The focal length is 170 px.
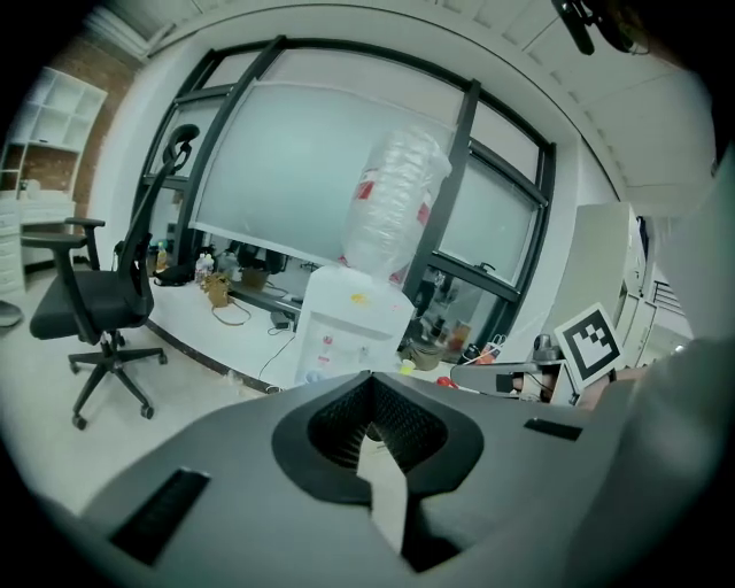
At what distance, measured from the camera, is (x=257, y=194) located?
3.121 feet

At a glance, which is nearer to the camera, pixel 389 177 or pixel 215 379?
pixel 389 177

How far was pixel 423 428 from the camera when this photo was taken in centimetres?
6.1

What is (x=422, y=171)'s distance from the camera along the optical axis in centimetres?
42.0

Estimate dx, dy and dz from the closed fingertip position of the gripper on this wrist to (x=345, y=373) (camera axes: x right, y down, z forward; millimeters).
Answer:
(-85, 222, 439)

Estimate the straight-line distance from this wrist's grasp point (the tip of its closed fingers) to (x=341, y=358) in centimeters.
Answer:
46.8

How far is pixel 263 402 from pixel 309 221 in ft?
3.68

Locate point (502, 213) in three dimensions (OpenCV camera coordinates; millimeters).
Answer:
(1001, -590, 1037)

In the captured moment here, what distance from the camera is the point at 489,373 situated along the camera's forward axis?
165mm

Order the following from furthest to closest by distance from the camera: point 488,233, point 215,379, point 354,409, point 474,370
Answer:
point 488,233 > point 215,379 > point 474,370 > point 354,409

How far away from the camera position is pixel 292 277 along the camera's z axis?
1222mm

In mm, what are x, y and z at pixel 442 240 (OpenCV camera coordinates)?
(490, -339, 1063)

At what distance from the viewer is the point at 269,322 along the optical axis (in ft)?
3.10

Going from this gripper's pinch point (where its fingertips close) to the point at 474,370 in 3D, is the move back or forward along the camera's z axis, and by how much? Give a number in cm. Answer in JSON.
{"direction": "forward", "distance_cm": 7.0}

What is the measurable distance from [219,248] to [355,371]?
140.8 centimetres

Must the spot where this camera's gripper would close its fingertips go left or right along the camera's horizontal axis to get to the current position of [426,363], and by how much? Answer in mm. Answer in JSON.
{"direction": "right", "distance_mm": 353}

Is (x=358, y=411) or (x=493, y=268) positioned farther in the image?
(x=493, y=268)

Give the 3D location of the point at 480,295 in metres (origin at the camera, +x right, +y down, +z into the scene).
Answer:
(0.922, 0.030, 1.277)

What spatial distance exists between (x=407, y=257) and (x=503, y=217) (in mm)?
1117

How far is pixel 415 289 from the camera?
1057 mm

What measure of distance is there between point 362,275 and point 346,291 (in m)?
0.10

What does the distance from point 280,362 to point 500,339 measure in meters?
1.58

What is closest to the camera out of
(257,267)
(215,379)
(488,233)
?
(215,379)

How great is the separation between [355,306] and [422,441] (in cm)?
40.8

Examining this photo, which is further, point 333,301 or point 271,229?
point 271,229

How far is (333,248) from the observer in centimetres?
106.4

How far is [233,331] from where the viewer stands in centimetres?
77.0
